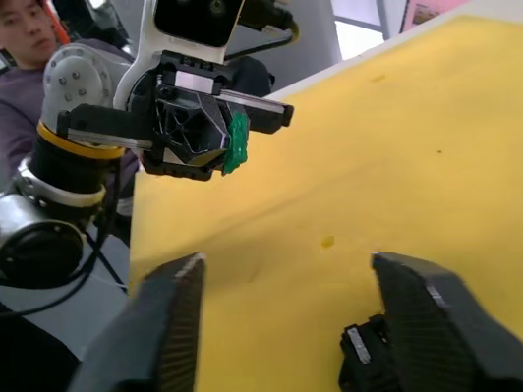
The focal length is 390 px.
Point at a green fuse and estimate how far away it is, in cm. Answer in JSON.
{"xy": [239, 128], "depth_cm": 13.1}
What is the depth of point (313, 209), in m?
0.347
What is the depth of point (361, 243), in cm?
29.3
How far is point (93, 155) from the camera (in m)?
0.296
